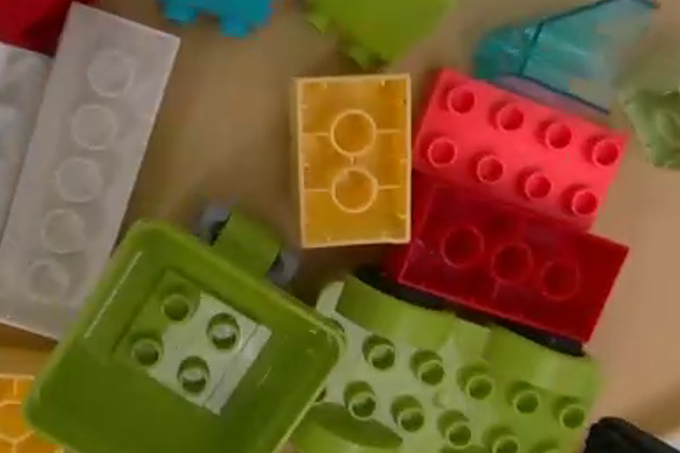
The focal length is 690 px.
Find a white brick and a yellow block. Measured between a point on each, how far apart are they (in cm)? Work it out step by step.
White brick: at (83, 172), depth: about 20.4 cm
Yellow block: at (354, 160), depth: about 19.6 cm
Gap across the image: about 7.9 cm
Depth gap = 20.4 - 19.6 = 0.8 cm
Distance = sqrt(gap across the image^2 + depth gap^2) = sqrt(7.9^2 + 0.8^2) = 7.9 cm
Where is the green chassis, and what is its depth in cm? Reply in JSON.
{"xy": [443, 406], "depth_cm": 20.8}
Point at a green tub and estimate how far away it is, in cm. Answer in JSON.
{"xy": [111, 399], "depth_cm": 18.4}
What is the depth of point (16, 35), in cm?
18.6
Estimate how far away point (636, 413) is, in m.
0.24
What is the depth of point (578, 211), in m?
0.21
